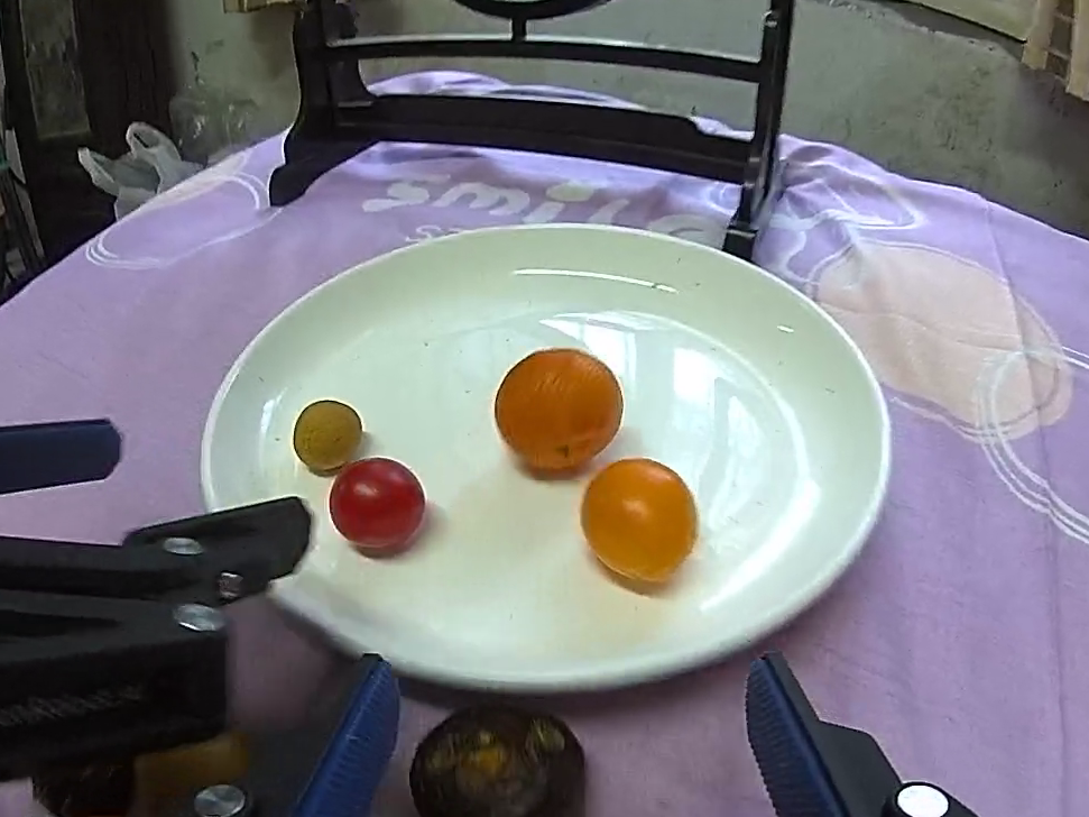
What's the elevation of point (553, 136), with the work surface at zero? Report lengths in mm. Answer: Its height is 26 millimetres.
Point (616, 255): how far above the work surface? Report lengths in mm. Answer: Its height is 16 millimetres.
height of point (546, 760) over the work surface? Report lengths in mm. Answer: It's 23 millimetres up.
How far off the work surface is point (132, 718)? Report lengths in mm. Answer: It's 100 millimetres up.
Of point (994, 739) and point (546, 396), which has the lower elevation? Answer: Point (994, 739) is lower.
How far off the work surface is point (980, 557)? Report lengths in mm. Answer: It's 0 millimetres up.
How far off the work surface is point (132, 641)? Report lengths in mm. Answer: Its height is 113 millimetres.
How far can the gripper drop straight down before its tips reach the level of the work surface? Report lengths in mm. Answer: The tips are 68 millimetres up.
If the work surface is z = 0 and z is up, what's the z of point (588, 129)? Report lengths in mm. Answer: It's 34 millimetres up.
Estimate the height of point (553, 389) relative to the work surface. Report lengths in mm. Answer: It's 39 millimetres up.
